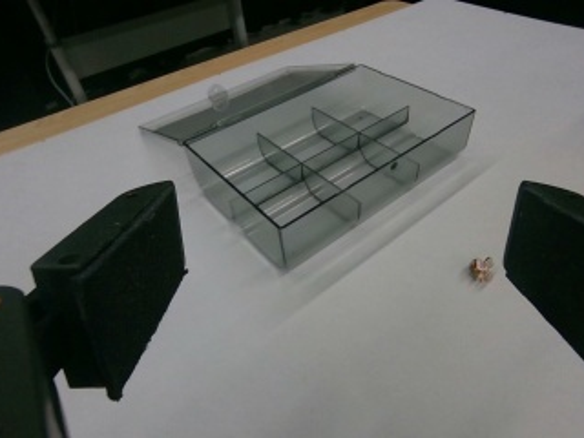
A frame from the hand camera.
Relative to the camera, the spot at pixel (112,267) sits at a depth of 7.2 cm.
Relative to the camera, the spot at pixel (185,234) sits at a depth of 29.4 cm.
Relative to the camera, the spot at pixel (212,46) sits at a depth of 196.8 cm.
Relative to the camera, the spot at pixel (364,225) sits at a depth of 27.8 cm.
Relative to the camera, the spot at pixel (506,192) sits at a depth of 28.6 cm.
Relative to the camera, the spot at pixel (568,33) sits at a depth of 48.3 cm.
